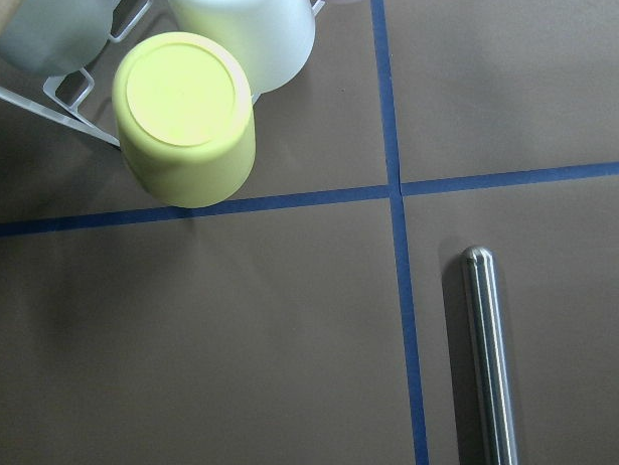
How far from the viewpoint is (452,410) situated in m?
0.349

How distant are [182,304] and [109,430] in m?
0.110

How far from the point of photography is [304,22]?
24.7 cm

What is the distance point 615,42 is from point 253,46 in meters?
0.288

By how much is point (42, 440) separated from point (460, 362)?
0.320 metres

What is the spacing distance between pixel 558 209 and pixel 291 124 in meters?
0.209

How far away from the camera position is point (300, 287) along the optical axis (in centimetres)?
35.0

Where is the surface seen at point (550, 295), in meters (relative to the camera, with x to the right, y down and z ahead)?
(0.180, 0.047, 0.348)

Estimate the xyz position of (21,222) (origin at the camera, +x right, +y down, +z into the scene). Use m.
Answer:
(-0.216, -0.007, 0.352)

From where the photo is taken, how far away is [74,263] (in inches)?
13.86

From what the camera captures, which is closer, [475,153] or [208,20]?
[208,20]

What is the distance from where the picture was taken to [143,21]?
1.146 ft

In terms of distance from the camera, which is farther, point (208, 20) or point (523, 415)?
point (523, 415)

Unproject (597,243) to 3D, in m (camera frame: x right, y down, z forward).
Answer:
(0.215, 0.008, 0.347)

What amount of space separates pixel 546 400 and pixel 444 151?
20.1cm

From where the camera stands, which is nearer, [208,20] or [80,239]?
[208,20]

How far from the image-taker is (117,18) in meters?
0.349

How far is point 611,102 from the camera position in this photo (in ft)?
1.138

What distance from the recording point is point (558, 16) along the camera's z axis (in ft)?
1.139

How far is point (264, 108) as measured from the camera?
35.0cm

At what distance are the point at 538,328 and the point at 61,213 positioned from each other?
367 millimetres
